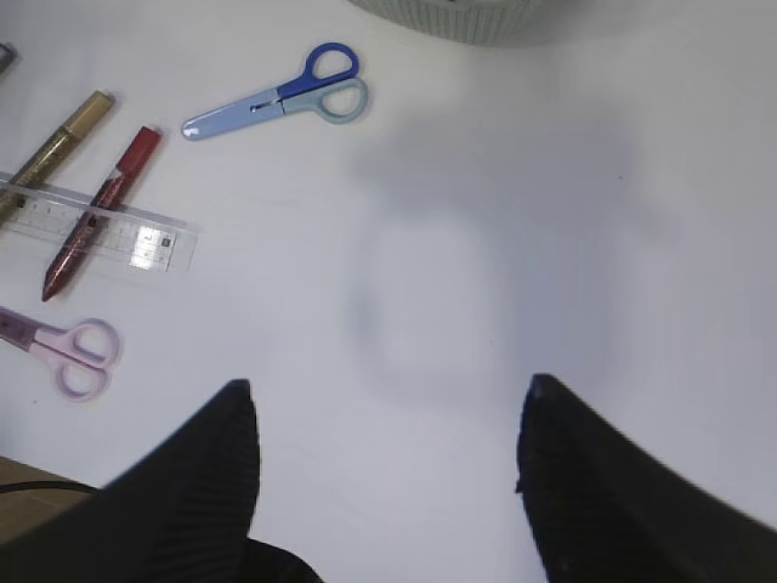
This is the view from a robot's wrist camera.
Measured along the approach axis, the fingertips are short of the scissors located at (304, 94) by 0.296 m.
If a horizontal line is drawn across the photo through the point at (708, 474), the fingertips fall above it.
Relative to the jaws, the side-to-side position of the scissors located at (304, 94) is 0.046 m to the left.
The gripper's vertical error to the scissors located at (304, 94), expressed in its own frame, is 0.016 m up.
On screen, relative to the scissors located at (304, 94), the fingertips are lower.
